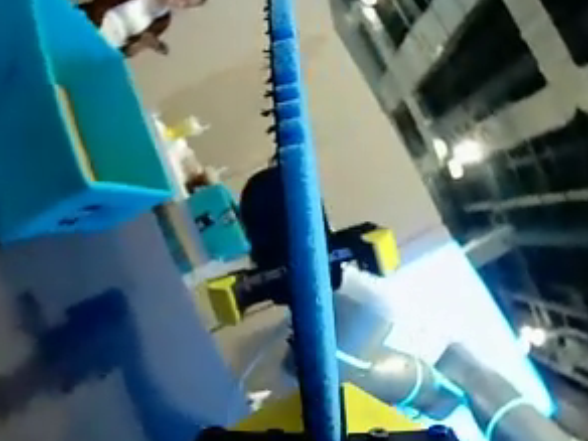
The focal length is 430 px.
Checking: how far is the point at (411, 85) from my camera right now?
245.3 in

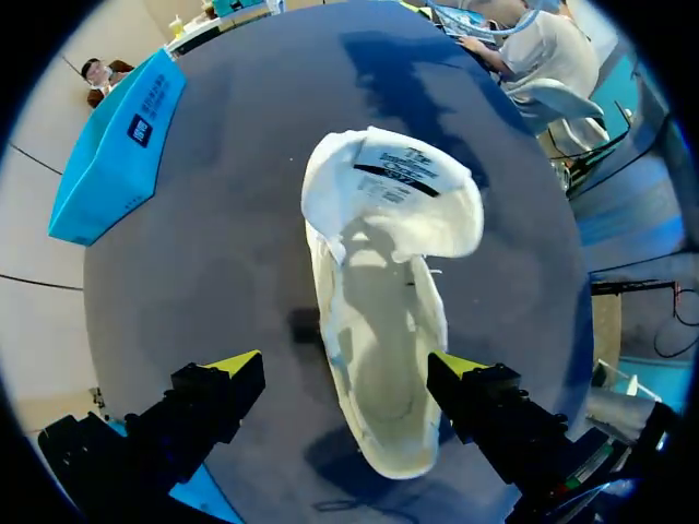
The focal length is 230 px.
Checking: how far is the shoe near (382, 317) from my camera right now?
8.5 in

